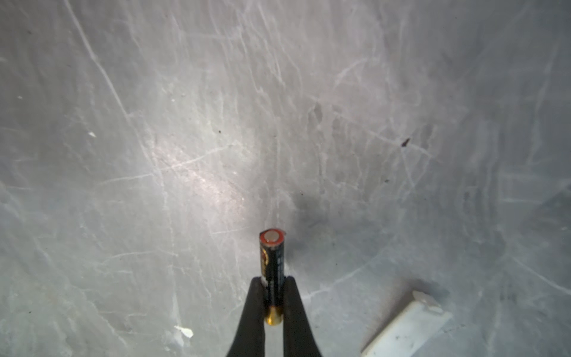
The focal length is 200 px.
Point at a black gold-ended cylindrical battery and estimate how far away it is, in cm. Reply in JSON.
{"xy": [272, 236], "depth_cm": 8.0}
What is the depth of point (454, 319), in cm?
12.1
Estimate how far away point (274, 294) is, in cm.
7.9
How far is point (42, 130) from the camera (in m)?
0.10
